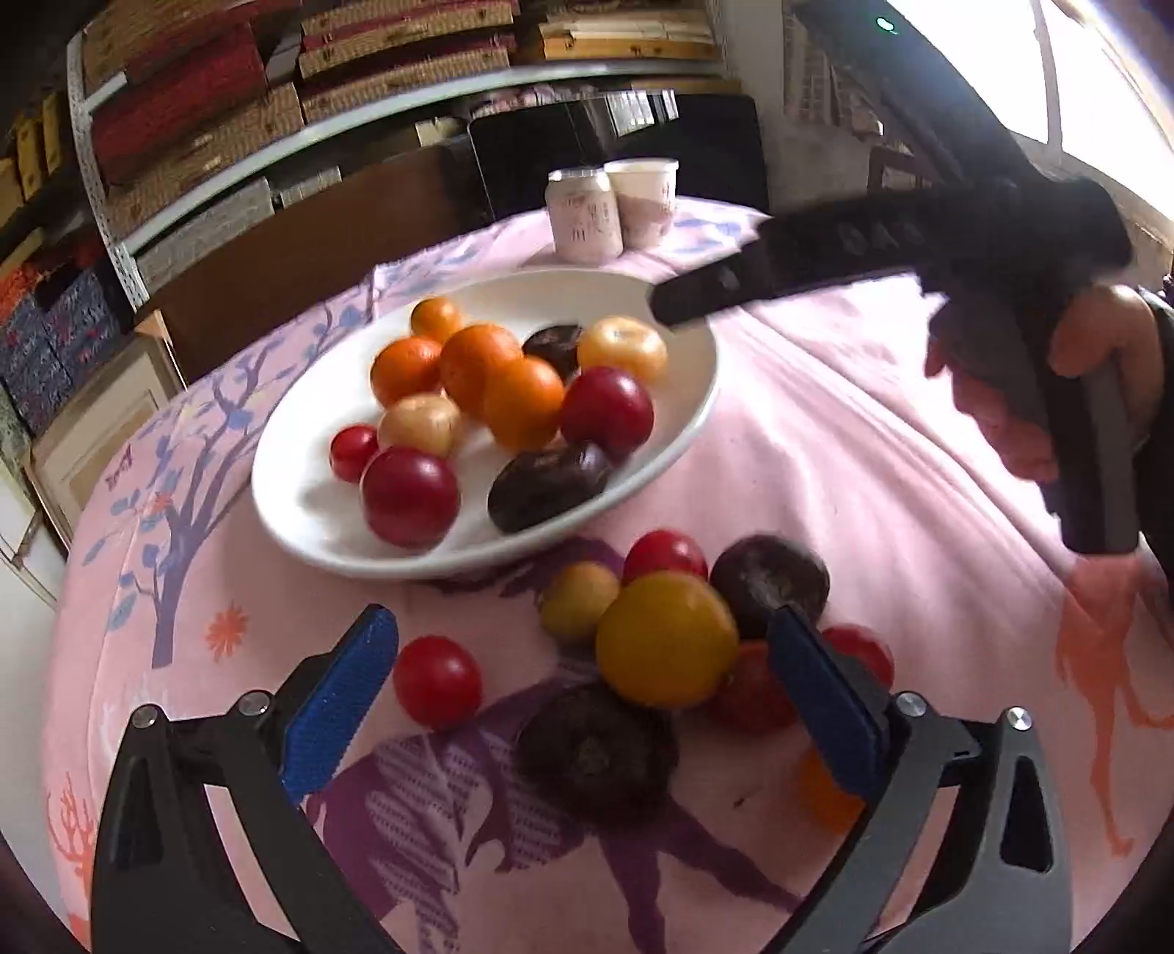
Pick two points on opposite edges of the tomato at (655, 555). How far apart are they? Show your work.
True span ≈ 2.6 cm
Edge pixels: (626, 558), (703, 552)
Apparent span = √((703 - 626)² + (558 - 552)²) = 77 px
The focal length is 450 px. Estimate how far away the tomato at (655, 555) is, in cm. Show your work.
Distance = focal length · true span / apparent span = 450 · 2.6 / 77 = 15.2 cm
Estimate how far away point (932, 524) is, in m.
0.149
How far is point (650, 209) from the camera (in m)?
0.366
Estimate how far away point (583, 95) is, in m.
0.978
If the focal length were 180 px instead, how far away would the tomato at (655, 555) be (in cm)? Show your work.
Distance = focal length · true span / apparent span = 180 · 2.6 / 77 = 6.1 cm
